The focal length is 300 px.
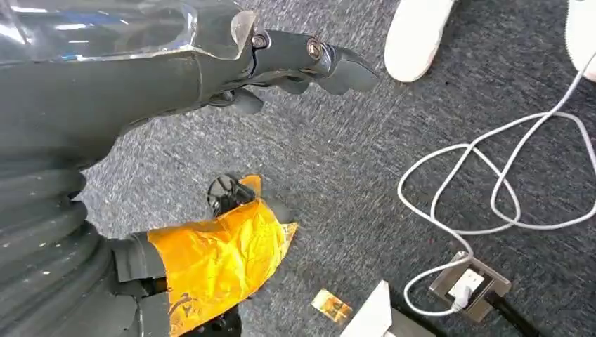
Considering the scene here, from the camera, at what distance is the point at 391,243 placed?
659 mm

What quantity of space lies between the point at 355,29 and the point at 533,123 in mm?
389

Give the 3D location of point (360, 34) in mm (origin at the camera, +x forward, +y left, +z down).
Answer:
(617, -119, -280)

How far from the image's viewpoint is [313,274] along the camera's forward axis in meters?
0.72

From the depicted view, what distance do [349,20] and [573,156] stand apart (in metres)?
0.50

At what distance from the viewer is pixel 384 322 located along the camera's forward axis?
55.7 centimetres

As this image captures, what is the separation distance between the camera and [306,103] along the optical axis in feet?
2.19

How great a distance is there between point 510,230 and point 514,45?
0.36 m

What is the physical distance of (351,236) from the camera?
2.233 ft

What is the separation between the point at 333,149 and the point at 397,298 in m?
0.36

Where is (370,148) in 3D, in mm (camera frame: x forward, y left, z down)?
(643, -145, -46)

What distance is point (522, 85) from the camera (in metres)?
0.56

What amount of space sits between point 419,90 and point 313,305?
0.55 m

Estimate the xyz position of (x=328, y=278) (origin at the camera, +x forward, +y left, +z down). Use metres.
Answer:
(0.708, -0.061, 0.256)

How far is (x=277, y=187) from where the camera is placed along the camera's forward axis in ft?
2.34

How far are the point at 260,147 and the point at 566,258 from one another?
0.67m

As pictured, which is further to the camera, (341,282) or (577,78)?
(341,282)

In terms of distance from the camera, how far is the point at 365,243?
675 mm

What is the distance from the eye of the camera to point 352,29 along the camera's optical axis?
62.0 cm
